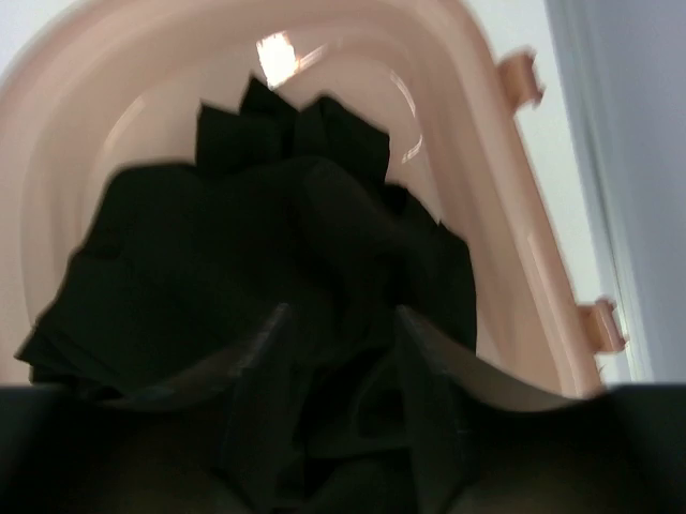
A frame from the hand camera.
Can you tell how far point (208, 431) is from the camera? 6 cm.
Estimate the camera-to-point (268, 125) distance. 28 cm.
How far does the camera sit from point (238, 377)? 8 cm.
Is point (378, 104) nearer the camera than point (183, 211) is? Nope.
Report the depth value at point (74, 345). 20 cm.
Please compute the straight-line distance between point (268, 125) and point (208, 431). 25 cm.
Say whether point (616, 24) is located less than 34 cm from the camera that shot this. Nope.
